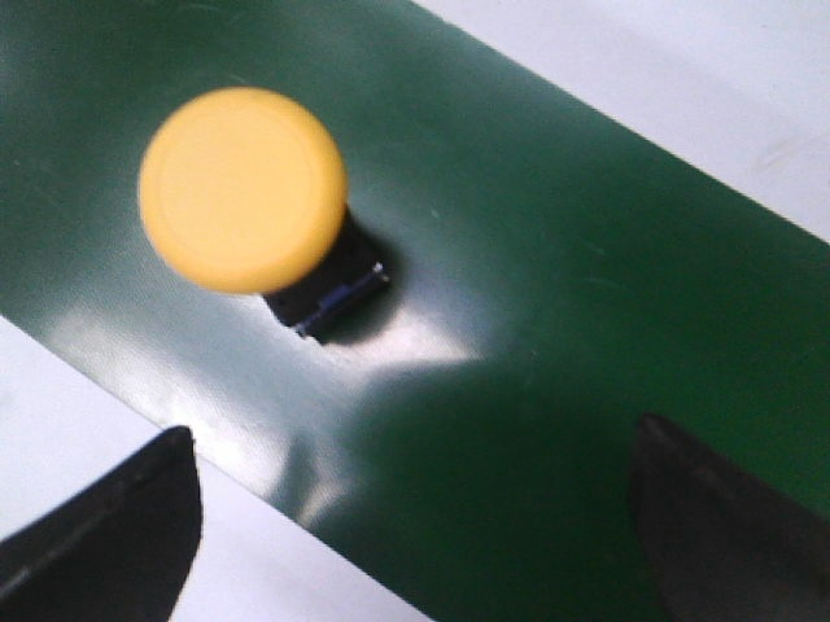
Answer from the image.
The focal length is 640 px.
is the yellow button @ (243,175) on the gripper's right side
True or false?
False
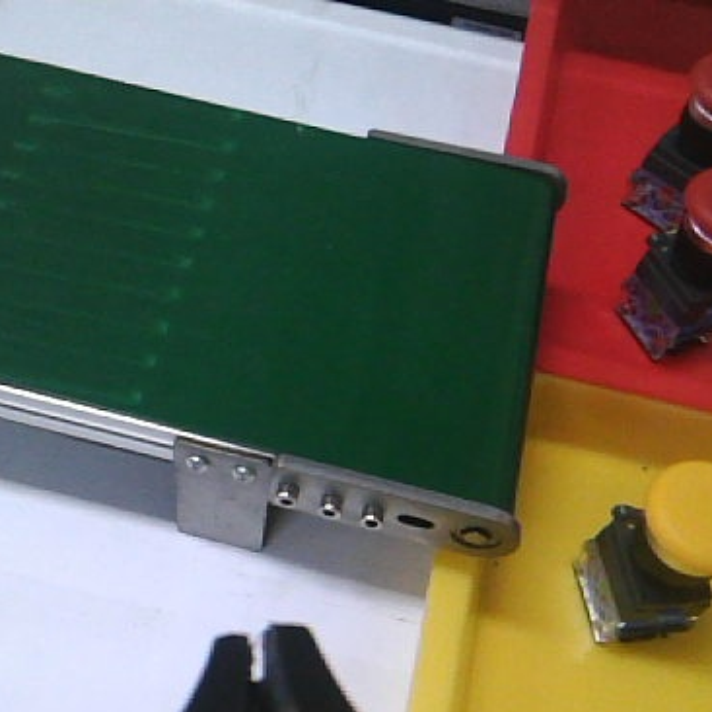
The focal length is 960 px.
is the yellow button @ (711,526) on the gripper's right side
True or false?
True
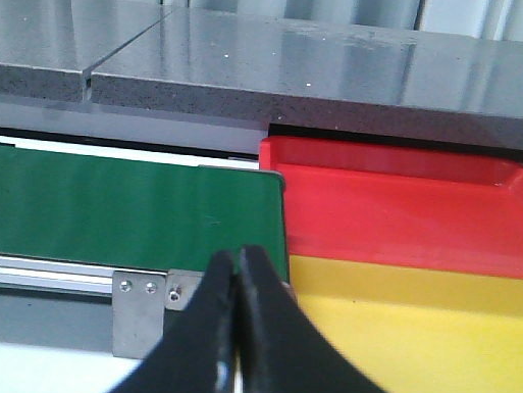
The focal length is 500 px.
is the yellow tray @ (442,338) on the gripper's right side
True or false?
True
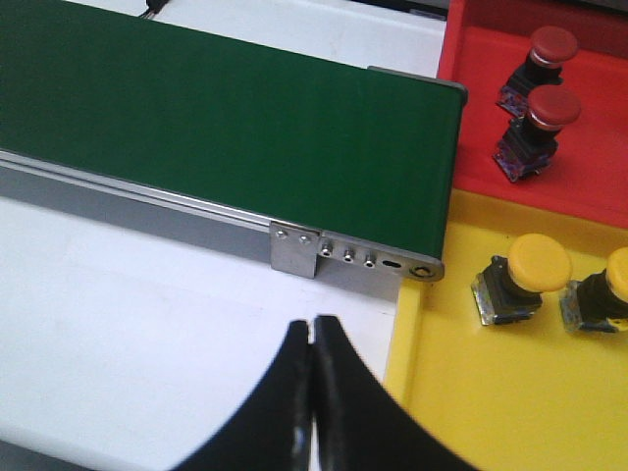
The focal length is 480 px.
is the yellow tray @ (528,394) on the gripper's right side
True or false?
True
